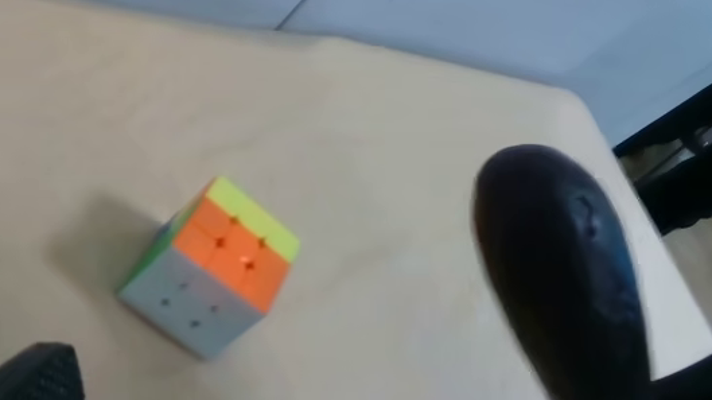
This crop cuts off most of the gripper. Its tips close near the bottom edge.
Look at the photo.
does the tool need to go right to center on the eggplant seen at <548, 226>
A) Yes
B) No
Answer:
A
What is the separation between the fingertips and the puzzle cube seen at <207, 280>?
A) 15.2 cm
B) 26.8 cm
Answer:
B
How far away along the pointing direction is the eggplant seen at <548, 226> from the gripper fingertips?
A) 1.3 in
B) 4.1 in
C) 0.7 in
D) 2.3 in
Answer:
B
